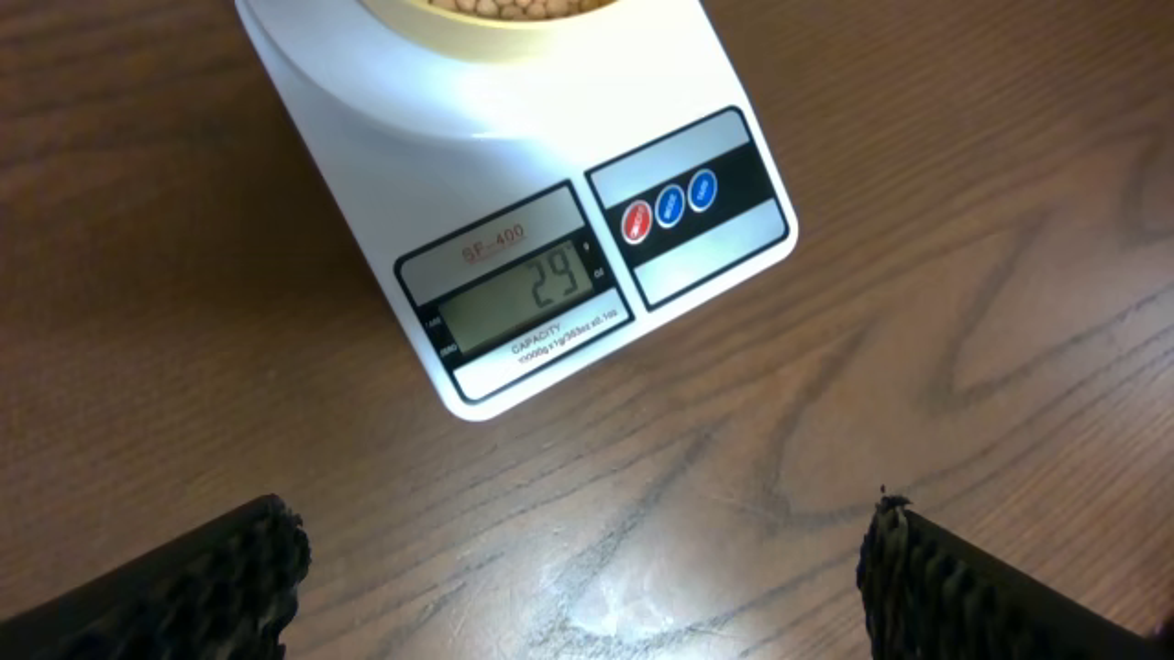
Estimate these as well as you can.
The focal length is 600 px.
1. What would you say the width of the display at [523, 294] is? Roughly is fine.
2 centimeters
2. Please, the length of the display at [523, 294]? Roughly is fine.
5 centimeters
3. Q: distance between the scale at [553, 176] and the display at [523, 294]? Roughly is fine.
4 centimeters
